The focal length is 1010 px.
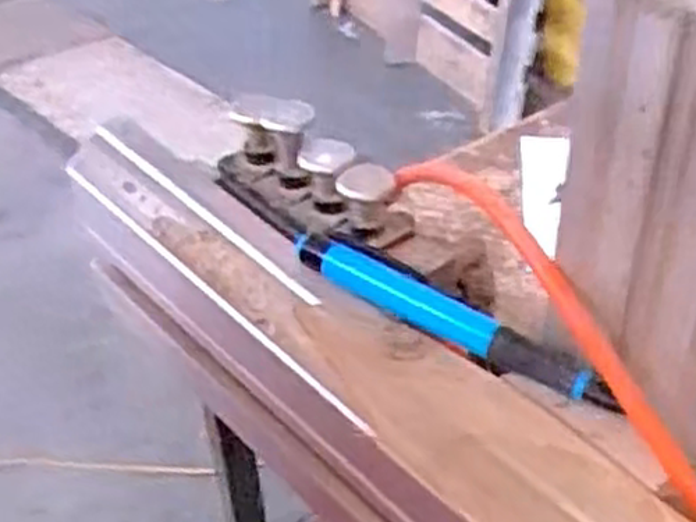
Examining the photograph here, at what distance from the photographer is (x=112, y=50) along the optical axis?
87.95 inches

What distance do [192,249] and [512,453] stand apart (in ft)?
0.47

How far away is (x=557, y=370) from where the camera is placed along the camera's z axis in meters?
0.29

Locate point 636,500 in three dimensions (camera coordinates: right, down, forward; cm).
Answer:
(7.8, 6.4, 26.1)

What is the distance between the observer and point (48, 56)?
2292 mm

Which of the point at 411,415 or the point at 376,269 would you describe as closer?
the point at 411,415

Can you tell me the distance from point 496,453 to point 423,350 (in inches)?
1.71

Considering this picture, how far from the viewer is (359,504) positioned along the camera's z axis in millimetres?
332

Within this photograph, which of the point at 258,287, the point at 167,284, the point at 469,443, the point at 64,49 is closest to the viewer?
the point at 469,443

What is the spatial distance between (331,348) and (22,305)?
2041mm

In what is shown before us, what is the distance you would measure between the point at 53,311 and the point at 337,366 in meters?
1.99

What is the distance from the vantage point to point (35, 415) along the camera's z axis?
221.8cm

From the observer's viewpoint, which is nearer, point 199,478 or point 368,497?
point 368,497

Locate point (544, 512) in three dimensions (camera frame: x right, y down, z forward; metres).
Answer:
(0.053, 0.068, 0.263)

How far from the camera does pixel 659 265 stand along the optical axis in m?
0.31

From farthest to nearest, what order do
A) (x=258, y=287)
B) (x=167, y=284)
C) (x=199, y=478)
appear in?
(x=199, y=478), (x=167, y=284), (x=258, y=287)

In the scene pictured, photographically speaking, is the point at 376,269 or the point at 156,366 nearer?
the point at 376,269

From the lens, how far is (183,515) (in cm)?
160.8

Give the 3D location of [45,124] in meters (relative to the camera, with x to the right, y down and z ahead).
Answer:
(-0.637, -0.286, 2.252)

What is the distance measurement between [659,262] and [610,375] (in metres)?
0.06

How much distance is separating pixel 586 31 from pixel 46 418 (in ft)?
6.54

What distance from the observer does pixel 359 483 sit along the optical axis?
1.060 ft

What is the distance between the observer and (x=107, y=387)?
2159 millimetres
